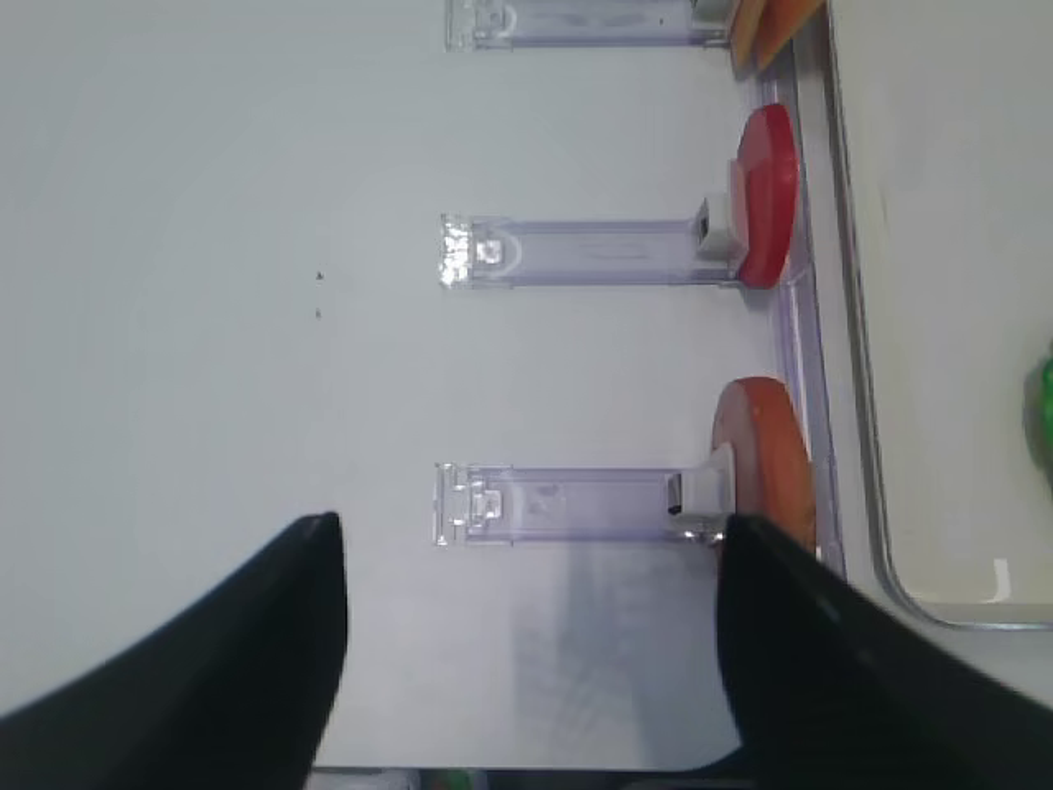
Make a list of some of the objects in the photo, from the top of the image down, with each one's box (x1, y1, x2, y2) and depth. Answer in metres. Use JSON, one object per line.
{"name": "white plastic tray", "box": [836, 0, 1053, 627], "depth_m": 0.424}
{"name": "red disc", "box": [737, 104, 800, 288], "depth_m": 0.340}
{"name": "clear plastic rail", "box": [439, 216, 735, 288], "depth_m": 0.409}
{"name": "orange disc", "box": [712, 377, 816, 553], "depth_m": 0.297}
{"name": "clear plastic rail", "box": [434, 446, 735, 546], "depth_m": 0.375}

